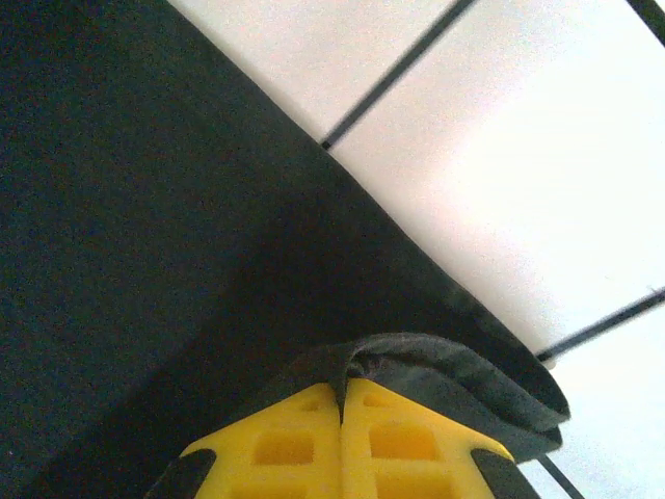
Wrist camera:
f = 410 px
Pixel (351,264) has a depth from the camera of 14.4 centimeters.
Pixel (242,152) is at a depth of 14.4 centimeters.
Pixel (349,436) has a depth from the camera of 6.6 centimeters.
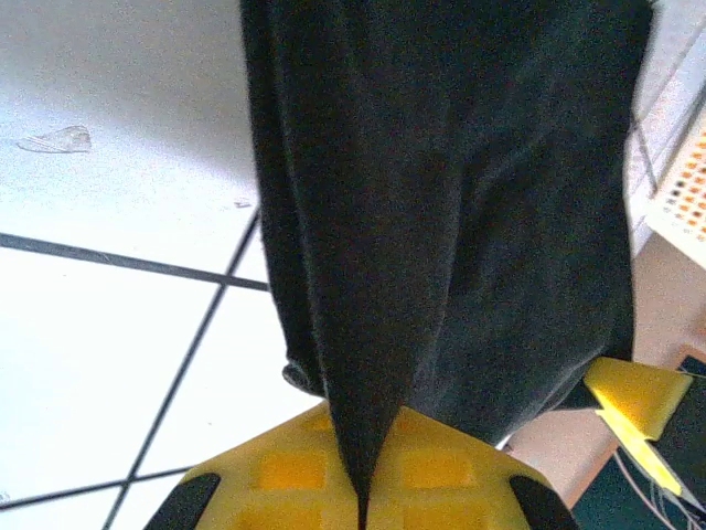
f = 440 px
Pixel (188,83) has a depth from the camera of 12.2 centimeters.
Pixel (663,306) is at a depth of 62.8 centimeters.
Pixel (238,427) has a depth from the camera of 21.6 centimeters.
